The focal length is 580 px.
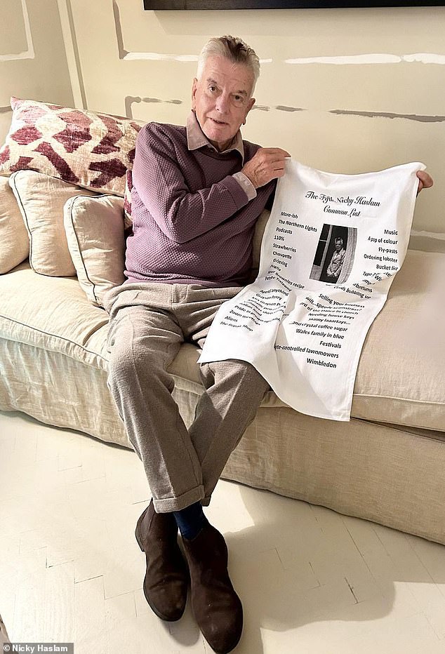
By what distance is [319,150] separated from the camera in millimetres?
2178

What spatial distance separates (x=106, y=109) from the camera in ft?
8.56

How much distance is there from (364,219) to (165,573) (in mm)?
1074

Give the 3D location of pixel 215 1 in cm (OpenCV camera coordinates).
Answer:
(-2, -118, 212)

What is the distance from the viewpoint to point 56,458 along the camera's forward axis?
178cm

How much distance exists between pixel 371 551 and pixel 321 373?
0.47 m

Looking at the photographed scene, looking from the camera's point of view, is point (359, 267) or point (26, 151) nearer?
point (359, 267)

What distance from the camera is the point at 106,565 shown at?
143cm

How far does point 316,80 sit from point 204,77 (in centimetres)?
60

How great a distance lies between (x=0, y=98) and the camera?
2.39 m

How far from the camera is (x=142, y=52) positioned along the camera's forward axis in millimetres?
2395

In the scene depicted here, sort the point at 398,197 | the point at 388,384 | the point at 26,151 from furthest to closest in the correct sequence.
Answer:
the point at 26,151 > the point at 398,197 > the point at 388,384

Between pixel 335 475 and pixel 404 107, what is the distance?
4.08ft

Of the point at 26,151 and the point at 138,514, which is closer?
the point at 138,514

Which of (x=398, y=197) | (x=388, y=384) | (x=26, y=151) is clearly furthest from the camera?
(x=26, y=151)

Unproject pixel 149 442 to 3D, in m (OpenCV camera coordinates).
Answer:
(-0.16, 0.26, 1.32)

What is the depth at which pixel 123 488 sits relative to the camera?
1.67 m

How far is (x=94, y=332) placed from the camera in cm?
167

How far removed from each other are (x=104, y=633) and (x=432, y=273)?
4.19 ft

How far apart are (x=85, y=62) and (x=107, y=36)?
0.56 ft

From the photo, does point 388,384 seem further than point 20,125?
No

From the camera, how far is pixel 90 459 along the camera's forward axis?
178cm

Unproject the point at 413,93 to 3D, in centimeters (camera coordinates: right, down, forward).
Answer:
(63, -77, 191)
